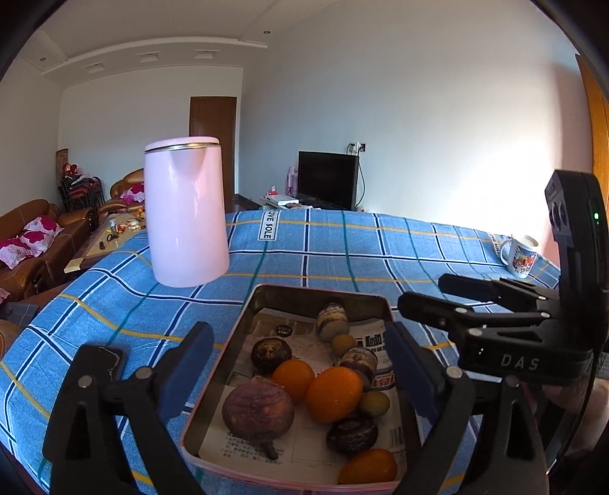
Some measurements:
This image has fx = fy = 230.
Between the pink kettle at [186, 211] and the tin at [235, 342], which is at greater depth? The pink kettle.
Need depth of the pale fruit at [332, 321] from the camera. 0.231 metres.
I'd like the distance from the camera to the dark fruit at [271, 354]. 0.194 metres.
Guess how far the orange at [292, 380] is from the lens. 0.166 metres.
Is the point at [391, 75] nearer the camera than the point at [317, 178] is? Yes.
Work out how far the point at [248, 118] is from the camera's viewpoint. 3.429 metres.
